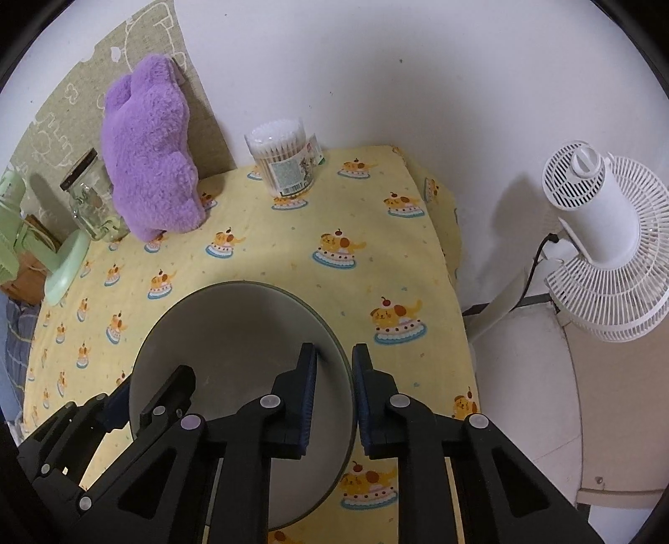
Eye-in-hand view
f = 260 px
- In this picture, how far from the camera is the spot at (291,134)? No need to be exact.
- About 20 cm
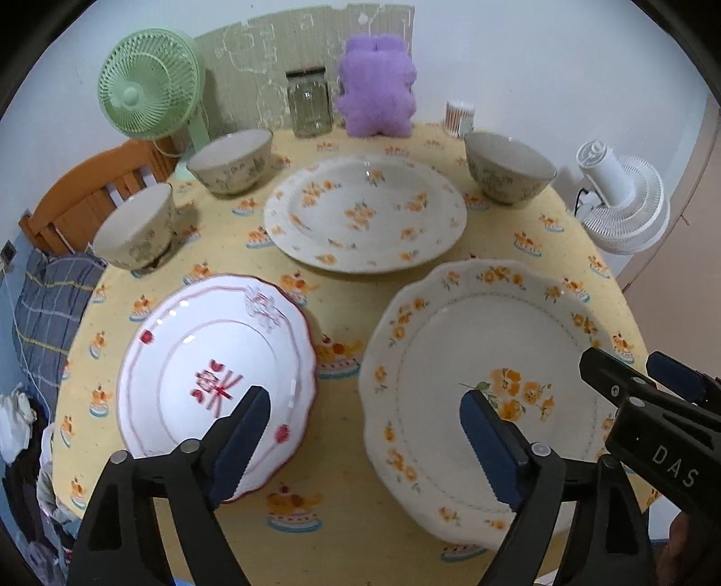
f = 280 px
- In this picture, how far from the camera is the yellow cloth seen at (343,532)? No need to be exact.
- About 14 cm
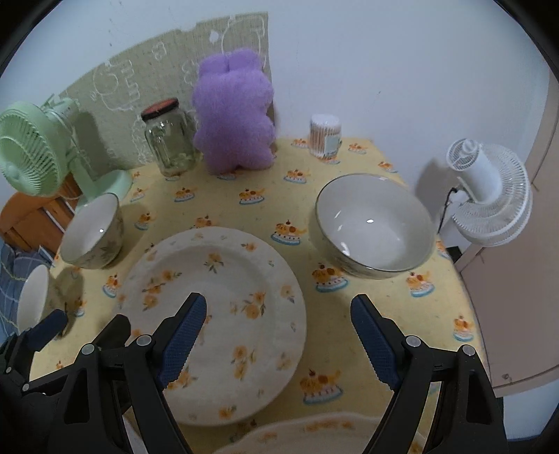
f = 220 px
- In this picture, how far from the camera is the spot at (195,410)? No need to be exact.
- About 13 cm
